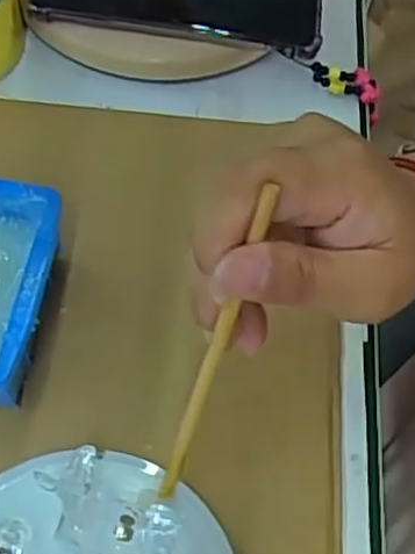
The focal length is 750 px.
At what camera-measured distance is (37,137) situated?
438 millimetres

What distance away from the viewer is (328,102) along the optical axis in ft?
1.45

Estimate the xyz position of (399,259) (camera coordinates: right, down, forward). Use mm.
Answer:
(62, -5, 241)

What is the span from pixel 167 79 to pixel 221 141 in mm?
48

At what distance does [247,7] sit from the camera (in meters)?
0.49

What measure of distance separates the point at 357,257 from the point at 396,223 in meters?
0.02

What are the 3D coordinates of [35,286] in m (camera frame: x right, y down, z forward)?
(-0.072, 0.004, 0.312)

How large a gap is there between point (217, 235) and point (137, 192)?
236 mm

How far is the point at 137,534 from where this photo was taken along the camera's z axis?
0.30 metres

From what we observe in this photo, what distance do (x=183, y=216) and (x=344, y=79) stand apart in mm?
124

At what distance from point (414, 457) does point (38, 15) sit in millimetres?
318

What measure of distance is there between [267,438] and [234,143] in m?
0.17

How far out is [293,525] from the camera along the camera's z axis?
32.9 centimetres

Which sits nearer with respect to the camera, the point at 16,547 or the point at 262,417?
the point at 16,547

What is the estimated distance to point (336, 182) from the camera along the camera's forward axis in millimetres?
231

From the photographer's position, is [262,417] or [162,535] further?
[262,417]

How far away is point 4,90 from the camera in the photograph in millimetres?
430

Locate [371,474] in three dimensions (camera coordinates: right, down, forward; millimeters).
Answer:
(75, 90, 340)

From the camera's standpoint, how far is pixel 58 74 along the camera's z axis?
17.22 inches

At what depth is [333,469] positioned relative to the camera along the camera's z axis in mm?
343
